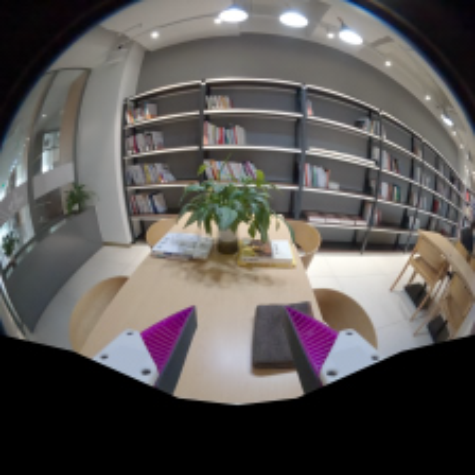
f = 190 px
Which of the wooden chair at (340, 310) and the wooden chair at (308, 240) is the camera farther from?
the wooden chair at (308, 240)
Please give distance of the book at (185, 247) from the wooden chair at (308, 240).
0.768m
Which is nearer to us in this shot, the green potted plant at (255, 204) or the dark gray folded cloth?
the dark gray folded cloth
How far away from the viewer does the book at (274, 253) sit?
0.738m
